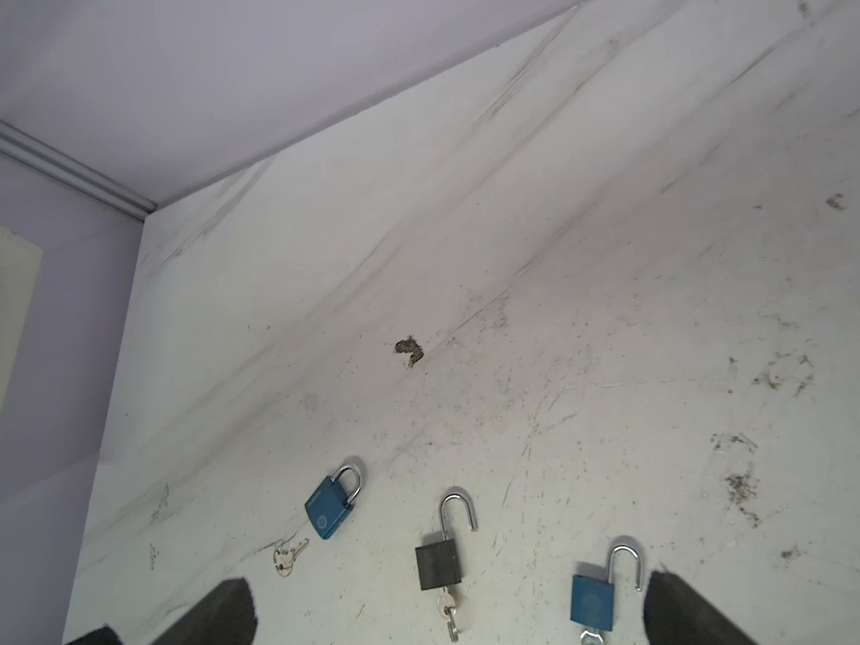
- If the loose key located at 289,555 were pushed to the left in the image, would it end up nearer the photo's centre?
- no
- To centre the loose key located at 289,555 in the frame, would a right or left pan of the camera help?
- left
